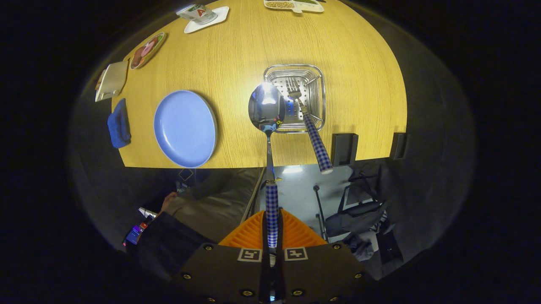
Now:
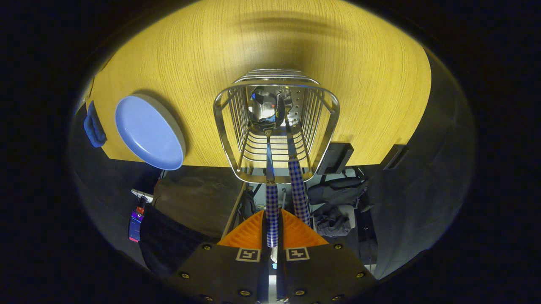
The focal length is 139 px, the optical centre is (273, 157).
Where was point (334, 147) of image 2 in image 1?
[341, 139]
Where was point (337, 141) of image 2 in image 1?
[342, 132]
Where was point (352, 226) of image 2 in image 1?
[375, 249]
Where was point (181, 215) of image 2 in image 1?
[191, 218]
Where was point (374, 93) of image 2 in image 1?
[358, 89]
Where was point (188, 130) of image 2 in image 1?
[221, 127]
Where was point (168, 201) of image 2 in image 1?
[181, 205]
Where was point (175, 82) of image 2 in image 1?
[219, 87]
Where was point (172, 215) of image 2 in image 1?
[181, 217]
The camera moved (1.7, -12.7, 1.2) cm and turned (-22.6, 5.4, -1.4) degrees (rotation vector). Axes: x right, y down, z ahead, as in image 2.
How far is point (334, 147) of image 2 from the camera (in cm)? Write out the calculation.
Same point in image 1: (341, 139)
Lens distortion: too large to triangulate
Depth ≈ 22.6 cm
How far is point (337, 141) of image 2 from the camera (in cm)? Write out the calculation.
Same point in image 1: (342, 132)
Lens distortion: too large to triangulate
Depth ≈ 22.3 cm
